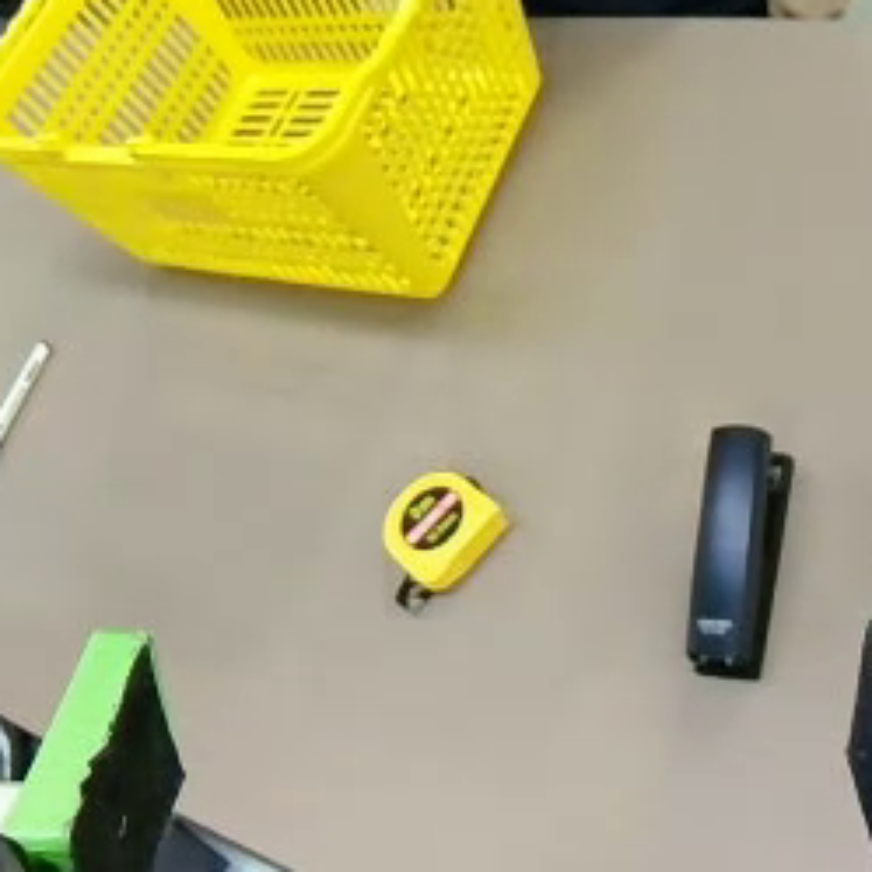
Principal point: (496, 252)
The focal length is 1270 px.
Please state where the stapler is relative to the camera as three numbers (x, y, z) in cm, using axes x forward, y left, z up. (57.6, -11.3, -13.2)
